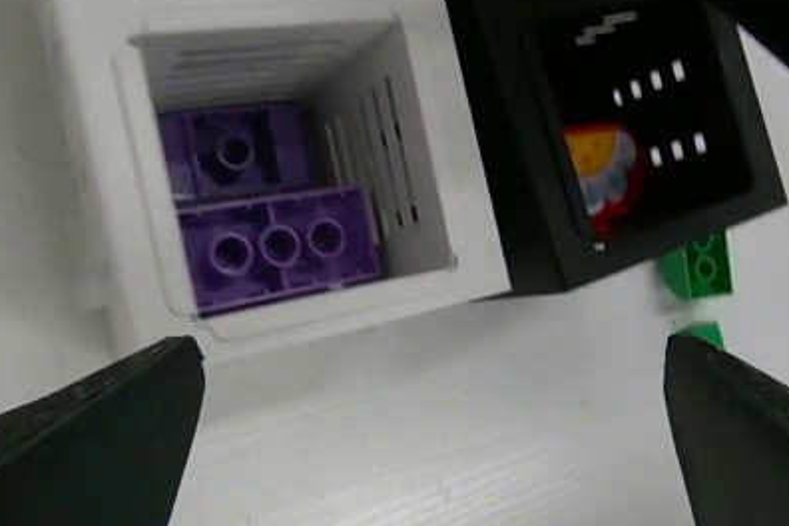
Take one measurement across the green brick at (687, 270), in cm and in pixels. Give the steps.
Real size ≈ 3.8 cm
Edge pixels: (662, 274), (729, 264)
Apparent size = √((729 − 662)² + (274 − 264)²) = 68 px
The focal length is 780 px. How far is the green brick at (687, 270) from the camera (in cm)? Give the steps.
Depth = focal length × real size / apparent size = 780 × 3.8 / 68 = 43.6 cm
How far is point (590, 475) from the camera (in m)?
0.39
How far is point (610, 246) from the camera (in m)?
0.25
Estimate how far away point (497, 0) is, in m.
0.24
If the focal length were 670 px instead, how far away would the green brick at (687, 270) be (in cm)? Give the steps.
Depth = focal length × real size / apparent size = 670 × 3.8 / 68 = 37.4 cm
